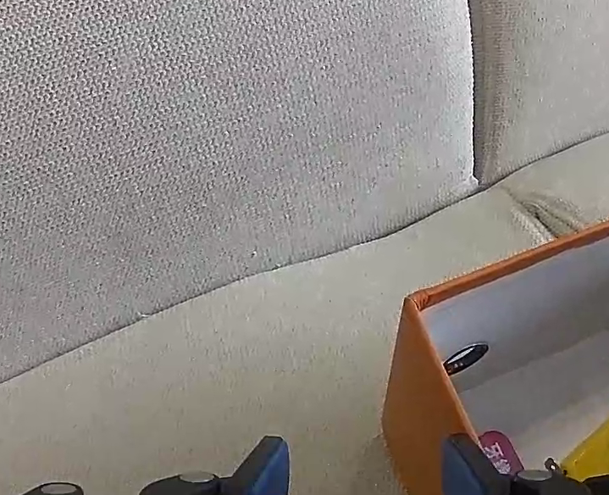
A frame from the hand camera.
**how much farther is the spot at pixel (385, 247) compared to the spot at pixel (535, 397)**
roughly 63 millimeters

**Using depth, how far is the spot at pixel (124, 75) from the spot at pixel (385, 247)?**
roughly 155 millimeters

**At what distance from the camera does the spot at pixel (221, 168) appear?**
roughly 332 millimeters

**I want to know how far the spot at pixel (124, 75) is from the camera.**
roughly 287 millimeters

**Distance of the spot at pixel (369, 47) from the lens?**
roughly 336 millimeters

